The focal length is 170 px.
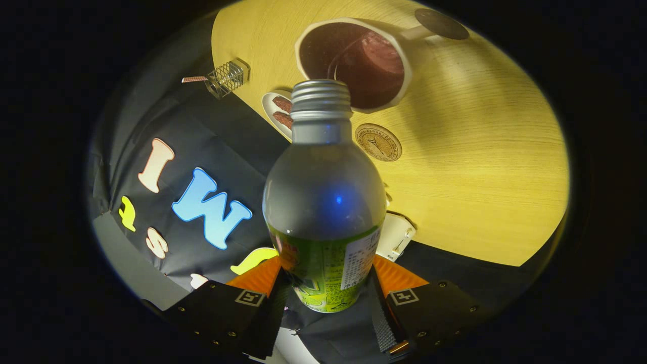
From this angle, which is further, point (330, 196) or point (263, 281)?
point (263, 281)

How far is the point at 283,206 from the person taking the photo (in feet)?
0.23

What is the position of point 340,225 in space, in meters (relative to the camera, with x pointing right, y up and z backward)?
(0.005, -0.018, -0.069)

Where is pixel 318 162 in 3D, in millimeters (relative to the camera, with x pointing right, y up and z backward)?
(-4, 13, -71)

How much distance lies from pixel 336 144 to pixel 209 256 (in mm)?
899

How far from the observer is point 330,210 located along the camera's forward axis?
0.07 metres

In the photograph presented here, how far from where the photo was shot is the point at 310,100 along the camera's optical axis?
2.60 inches

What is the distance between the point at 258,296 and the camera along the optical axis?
66mm

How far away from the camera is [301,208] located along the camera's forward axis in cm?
6.8

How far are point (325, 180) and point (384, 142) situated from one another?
0.872 ft

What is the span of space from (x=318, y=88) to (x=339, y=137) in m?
0.03

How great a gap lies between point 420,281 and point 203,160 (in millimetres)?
800

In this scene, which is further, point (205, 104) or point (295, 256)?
point (205, 104)

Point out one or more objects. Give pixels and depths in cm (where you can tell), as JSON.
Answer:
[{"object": "wire holder", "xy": [228, 79]}, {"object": "small white plate", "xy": [275, 108]}, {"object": "silver metal bottle", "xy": [324, 202], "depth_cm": 6.8}, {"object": "dark round disc", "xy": [442, 23]}, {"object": "wooden table", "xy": [480, 167]}, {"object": "white cup", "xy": [354, 63]}]

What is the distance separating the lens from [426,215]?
0.42 metres

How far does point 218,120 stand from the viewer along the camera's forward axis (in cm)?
55.3

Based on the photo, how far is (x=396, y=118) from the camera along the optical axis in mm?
225

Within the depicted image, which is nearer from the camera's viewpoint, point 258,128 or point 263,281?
point 263,281
